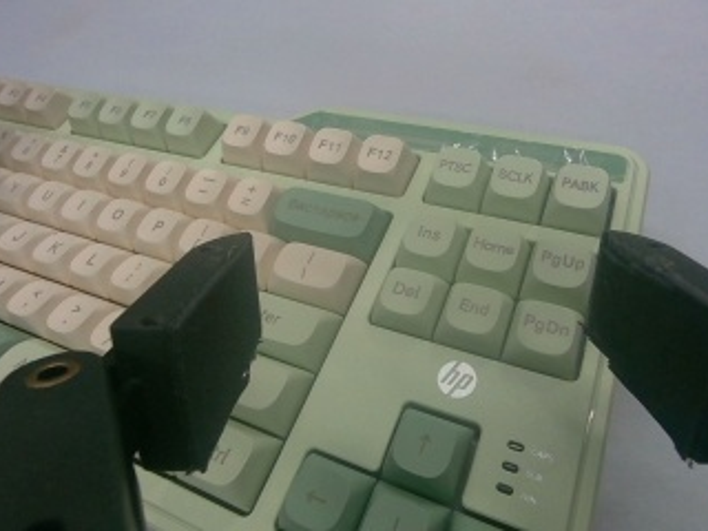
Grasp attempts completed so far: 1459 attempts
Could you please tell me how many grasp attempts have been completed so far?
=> So far, 1459 grasp attempts have been completed.
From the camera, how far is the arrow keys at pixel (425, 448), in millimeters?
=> approximately 109 mm
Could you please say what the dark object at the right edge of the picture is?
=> A black gripper finger
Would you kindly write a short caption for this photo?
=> Green and cream HP keyboard between gripper fingers
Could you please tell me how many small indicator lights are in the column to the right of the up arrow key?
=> Three indicator lights
